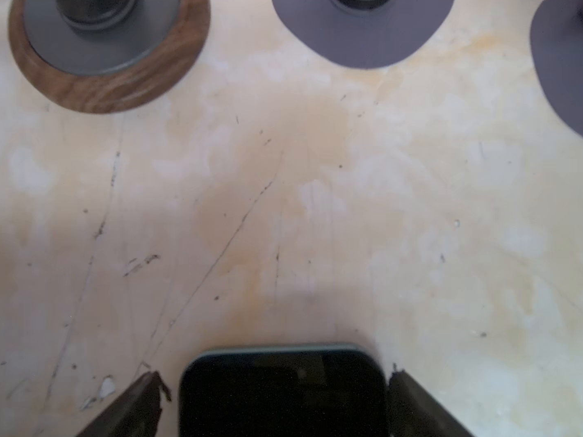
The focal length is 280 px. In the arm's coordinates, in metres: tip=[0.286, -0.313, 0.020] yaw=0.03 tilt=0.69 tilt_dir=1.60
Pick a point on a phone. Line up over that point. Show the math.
Phone: pixel (283, 414)
Spot straight below the gripper: (271, 383)
Offset right in the picture ≈ 0.004 m
Offset up in the picture ≈ -0.009 m
Picture right, in the arm's axes = (cos(yaw), sin(yaw)) = (cos(0.03), sin(0.03)) = (1.000, 0.030)
Picture up, in the arm's axes = (-sin(yaw), cos(yaw)) = (-0.030, 1.000)
Move = offset right · picture right + offset up · picture up = 0.004 · (1.000, 0.030) + (-0.009) · (-0.030, 1.000) = (0.004, -0.009) m
New position = tip + move = (0.286, -0.313) + (0.004, -0.009) = (0.290, -0.322) m
Distance to move = √(0.004² + (-0.009)²) = 0.010 m
Lined up before moving (within 0.02 m)? 0.010 < 0.02, so yes
